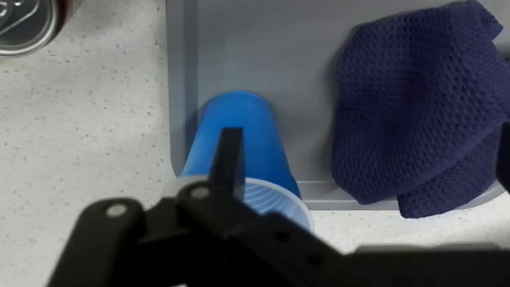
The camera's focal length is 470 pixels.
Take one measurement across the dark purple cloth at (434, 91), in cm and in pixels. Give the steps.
Real span ≈ 16.9 cm
Edge pixels: (355, 197), (492, 15)
Apparent span = √((492 - 355)² + (197 - 15)²) = 228 px
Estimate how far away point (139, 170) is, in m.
0.40
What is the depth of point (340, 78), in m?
0.34
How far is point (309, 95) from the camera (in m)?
0.37
